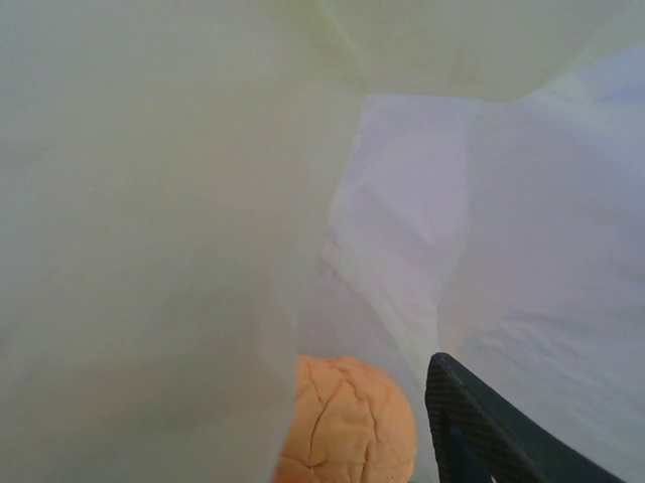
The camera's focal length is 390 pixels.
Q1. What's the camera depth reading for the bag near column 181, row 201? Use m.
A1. 0.195

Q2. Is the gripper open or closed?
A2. It can't be told for sure, because only one finger is clearly in view.

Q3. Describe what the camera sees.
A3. The view is filled with pale, thin, creased material that looks like the inside of a paper or plastic bag. At the bottom there is a rounded orange item with a cracked or wrinkled surface, partly hidden by a fold. A dark, ridged gripper finger reaches in from the bottom right.

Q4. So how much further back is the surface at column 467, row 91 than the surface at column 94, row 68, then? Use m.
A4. 0.137

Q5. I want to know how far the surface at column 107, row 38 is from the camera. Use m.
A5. 0.222

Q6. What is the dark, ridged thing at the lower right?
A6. A gripper finger

